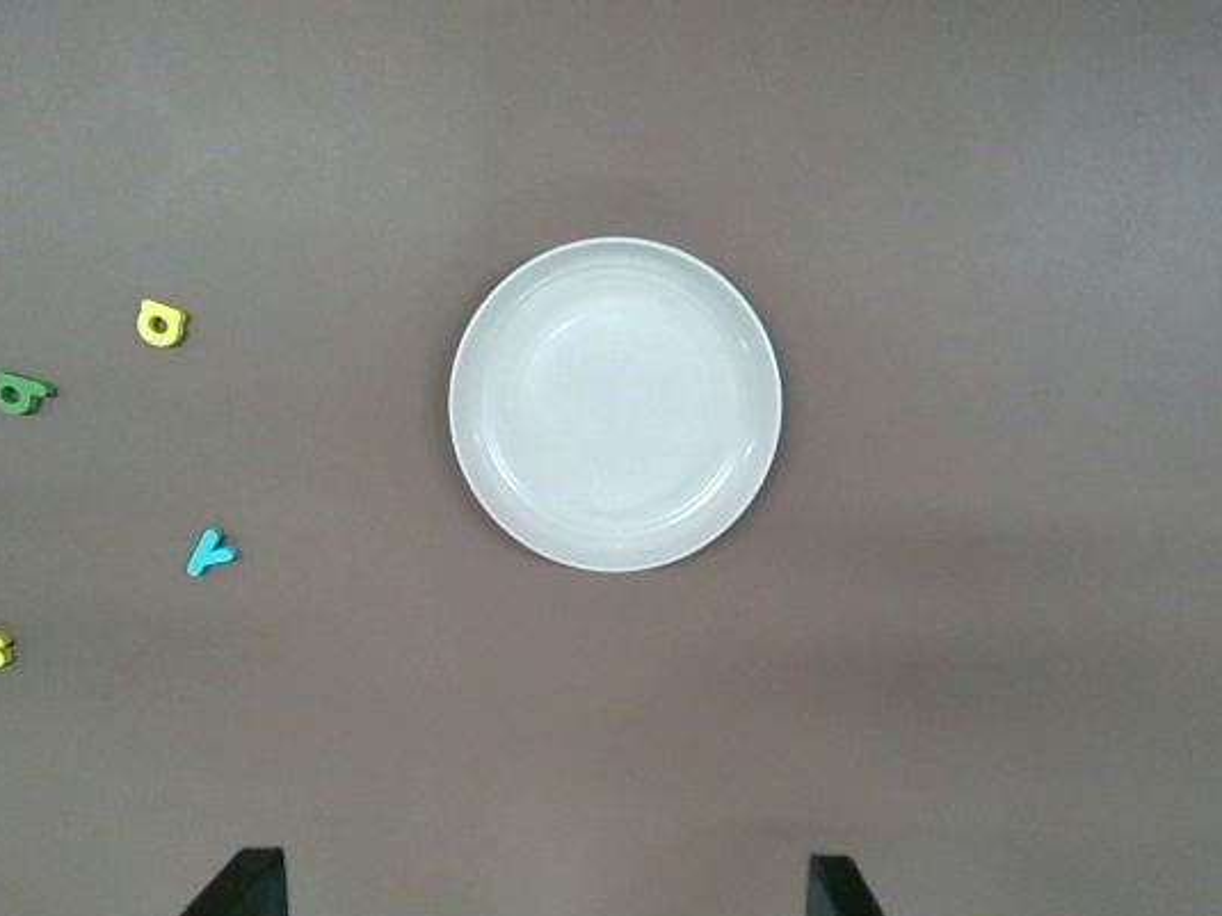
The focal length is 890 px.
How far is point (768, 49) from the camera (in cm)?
49.5
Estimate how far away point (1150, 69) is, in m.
0.497
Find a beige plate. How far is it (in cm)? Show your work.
Pixel: (613, 405)
Edges: (448, 405), (782, 405)
Apparent size = 782 - 448 = 334 px
Actual size ≈ 19.8 cm
Depth = focal length * actual size / apparent size = 890 * 19.8 / 334 = 52.8 cm
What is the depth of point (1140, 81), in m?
0.498
